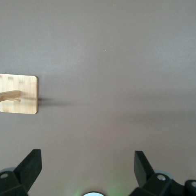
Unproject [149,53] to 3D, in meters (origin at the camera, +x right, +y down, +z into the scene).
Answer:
(0.208, -0.180, 0.637)

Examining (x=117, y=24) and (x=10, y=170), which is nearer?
(x=117, y=24)

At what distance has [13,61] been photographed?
0.644 metres

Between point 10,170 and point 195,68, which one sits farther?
point 10,170

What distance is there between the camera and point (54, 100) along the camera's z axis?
666 mm

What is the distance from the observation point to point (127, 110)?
2.198 ft

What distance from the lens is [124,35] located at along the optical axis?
0.628 meters

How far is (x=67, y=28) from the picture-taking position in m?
0.625

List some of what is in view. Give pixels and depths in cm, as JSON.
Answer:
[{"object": "table", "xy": [87, 163], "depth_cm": 70.4}]

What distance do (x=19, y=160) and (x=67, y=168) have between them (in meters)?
0.220

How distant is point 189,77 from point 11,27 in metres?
0.748

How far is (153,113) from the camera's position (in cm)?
67.1

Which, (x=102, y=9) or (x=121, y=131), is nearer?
(x=102, y=9)

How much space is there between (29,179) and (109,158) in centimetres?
62.0

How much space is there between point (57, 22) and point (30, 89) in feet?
0.945

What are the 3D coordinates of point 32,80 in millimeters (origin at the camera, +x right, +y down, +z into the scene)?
(-267, -71, 645)

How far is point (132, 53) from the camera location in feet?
2.091

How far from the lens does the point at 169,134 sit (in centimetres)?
68.3
